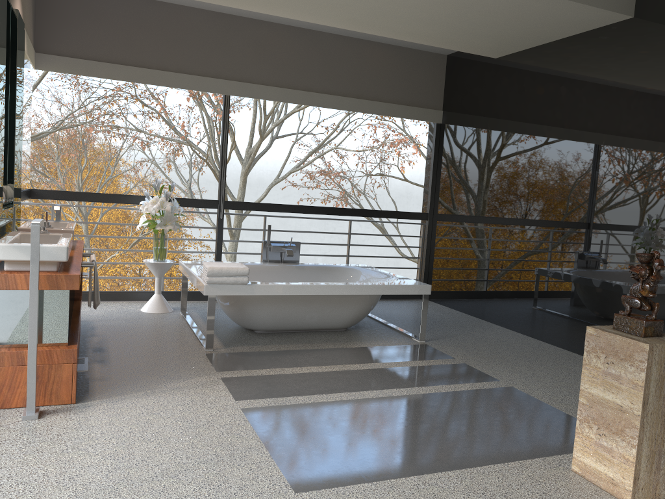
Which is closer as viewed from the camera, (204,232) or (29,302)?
(29,302)

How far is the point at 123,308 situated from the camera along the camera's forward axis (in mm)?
5505

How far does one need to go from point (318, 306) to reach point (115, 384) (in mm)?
1873

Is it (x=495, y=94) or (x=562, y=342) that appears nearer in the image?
(x=562, y=342)

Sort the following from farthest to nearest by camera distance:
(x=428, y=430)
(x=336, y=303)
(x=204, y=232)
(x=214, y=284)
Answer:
(x=204, y=232) → (x=336, y=303) → (x=214, y=284) → (x=428, y=430)

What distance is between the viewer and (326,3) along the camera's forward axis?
475 cm

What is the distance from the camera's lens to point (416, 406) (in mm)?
3438

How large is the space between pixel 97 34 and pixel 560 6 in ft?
13.6

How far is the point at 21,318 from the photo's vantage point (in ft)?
9.92

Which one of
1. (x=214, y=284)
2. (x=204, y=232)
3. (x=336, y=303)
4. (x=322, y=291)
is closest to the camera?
(x=214, y=284)

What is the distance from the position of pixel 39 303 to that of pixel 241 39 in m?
3.88

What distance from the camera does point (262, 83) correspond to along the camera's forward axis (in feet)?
20.1

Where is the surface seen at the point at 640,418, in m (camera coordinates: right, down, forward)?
(1.28, 0.73, 2.40)

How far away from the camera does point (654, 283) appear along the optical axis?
8.26 feet

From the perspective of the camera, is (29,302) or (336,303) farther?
(336,303)

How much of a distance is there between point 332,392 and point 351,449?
81 cm

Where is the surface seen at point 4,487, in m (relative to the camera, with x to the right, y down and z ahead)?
(-1.28, 0.95, 2.24)

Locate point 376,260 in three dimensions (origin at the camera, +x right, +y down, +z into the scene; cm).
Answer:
(68, 26, 874)

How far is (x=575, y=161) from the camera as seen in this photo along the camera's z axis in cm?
507

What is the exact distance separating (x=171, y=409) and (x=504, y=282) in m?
3.83

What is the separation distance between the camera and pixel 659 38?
434cm

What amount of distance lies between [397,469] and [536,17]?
382 cm

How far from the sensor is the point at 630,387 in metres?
2.44
